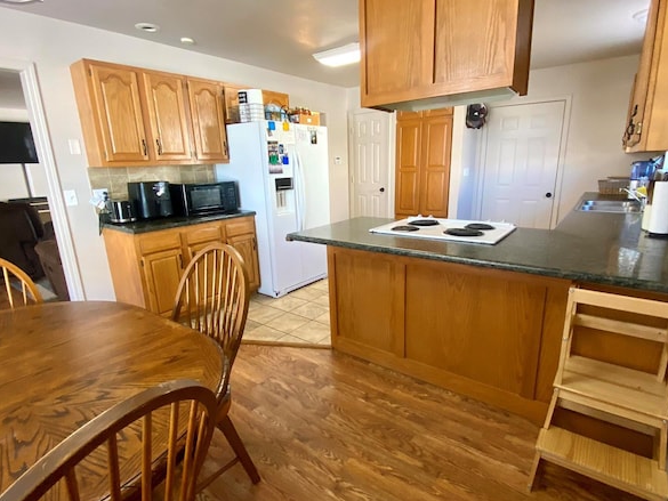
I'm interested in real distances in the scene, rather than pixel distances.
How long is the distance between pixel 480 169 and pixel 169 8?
3.98 metres

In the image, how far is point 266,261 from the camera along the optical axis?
12.0 feet

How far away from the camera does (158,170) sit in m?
3.39

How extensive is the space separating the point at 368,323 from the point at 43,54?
9.96 ft

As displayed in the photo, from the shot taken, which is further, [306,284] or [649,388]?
[306,284]

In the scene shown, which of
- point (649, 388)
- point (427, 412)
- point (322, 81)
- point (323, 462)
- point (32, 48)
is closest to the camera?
point (649, 388)

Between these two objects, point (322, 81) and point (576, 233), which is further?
point (322, 81)

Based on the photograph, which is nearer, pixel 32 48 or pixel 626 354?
pixel 626 354

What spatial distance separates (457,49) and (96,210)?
2.95m

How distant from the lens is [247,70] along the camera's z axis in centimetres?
394

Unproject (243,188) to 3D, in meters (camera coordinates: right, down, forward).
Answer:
(-0.92, -0.63, 3.64)

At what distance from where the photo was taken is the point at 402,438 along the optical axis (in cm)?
173

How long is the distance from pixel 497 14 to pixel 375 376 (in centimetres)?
201

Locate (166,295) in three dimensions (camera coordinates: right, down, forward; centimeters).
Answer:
(-141, 38, 302)

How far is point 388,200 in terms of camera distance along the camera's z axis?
525cm

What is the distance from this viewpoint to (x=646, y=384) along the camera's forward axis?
1.32 meters

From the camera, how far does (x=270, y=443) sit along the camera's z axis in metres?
1.74

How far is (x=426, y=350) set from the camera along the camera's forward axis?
6.96 ft

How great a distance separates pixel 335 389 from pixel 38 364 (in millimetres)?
1466

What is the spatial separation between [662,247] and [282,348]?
7.66ft

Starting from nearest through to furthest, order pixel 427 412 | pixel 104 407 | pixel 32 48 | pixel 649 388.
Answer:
pixel 104 407
pixel 649 388
pixel 427 412
pixel 32 48

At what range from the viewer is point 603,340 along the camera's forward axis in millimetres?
1489

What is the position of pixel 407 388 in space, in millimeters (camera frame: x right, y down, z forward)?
(446, 842, 2117)
